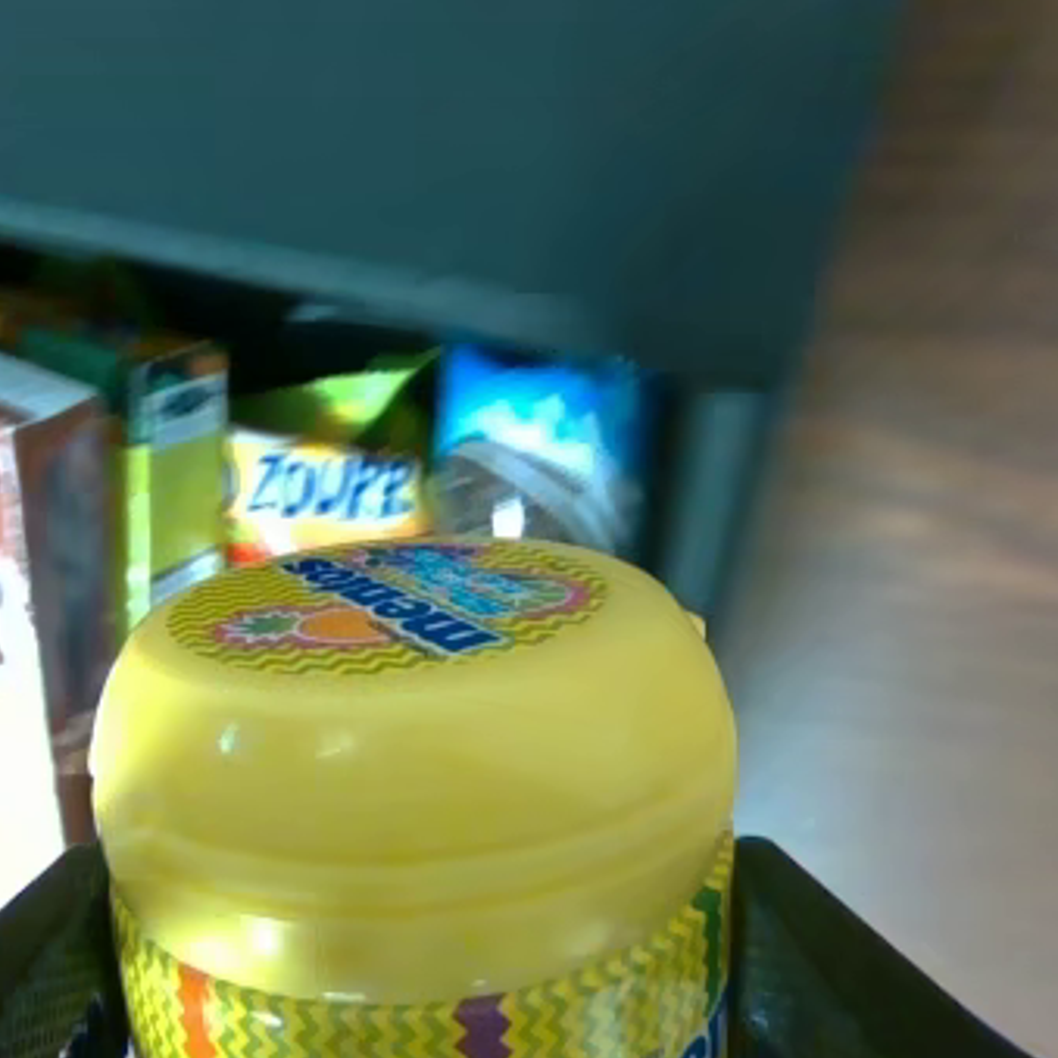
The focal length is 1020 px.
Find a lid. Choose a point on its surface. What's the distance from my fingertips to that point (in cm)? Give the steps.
Where the fingertips would meet: pixel (403, 922), depth ~ 9.5 cm
Lid: pixel (410, 759), depth ~ 7.1 cm
Ahead = object depth - fingertip depth = 7.1 - 9.5 = -2.4 cm
Right of the fingertips ~ 0.1 cm
Down from the fingertips ~ -2.0 cm
Total distance = sqrt(ahead**2 + right**2 + down**2) = sqrt((-2.4)**2 + 0.1**2 + (-2.0)**2) = 3.1 cm
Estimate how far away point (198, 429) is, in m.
0.21
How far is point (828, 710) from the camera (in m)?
0.23
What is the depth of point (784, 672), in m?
0.23
